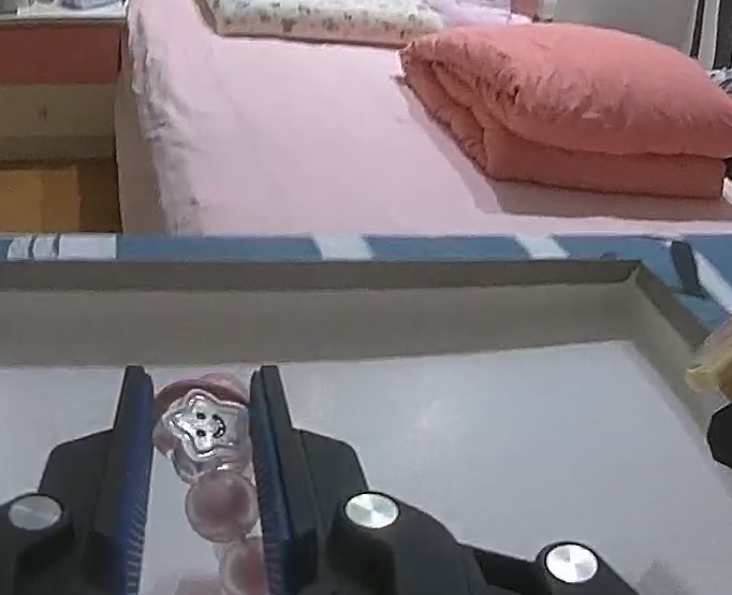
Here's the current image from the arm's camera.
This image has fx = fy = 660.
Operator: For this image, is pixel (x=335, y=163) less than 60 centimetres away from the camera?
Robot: no
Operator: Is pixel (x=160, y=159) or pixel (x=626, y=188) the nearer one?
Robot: pixel (x=160, y=159)
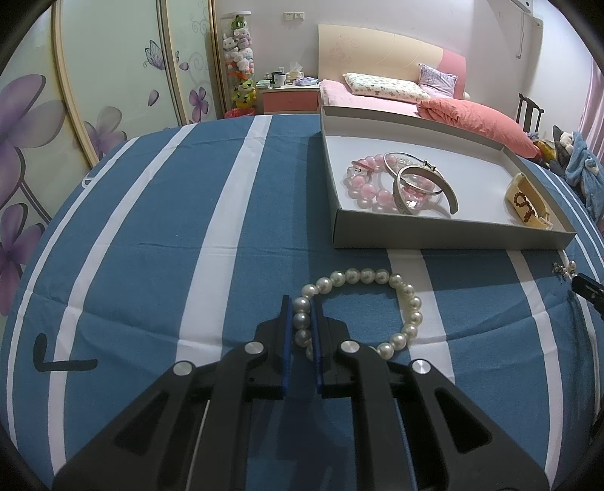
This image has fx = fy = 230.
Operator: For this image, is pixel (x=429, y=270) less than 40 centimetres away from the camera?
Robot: yes
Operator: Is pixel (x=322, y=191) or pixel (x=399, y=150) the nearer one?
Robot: pixel (x=322, y=191)
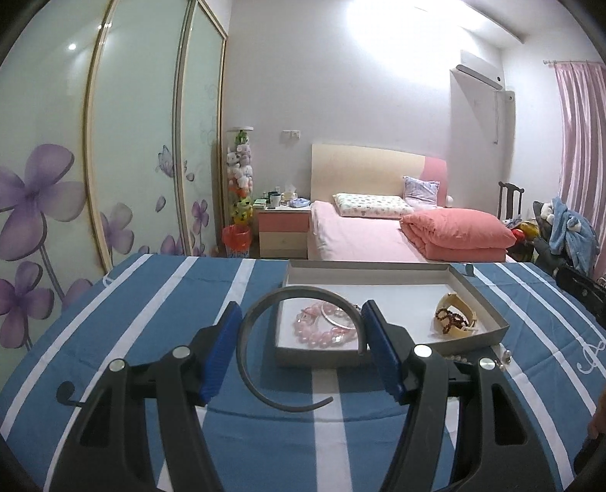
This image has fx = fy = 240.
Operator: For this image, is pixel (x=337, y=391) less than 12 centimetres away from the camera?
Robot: no
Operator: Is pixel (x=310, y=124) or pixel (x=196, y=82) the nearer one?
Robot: pixel (x=196, y=82)
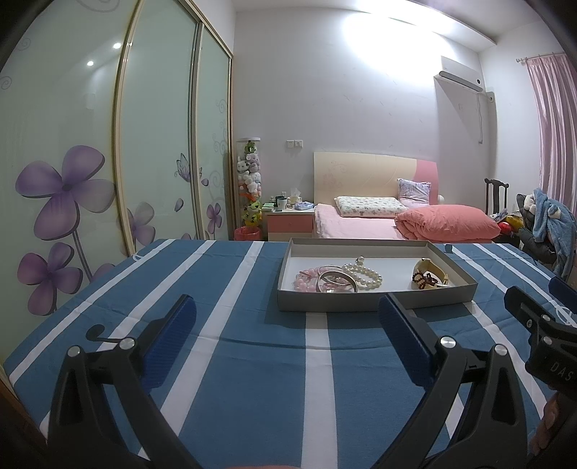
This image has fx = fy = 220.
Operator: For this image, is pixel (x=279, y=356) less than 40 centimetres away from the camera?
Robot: yes
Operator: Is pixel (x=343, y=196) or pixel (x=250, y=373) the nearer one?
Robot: pixel (x=250, y=373)
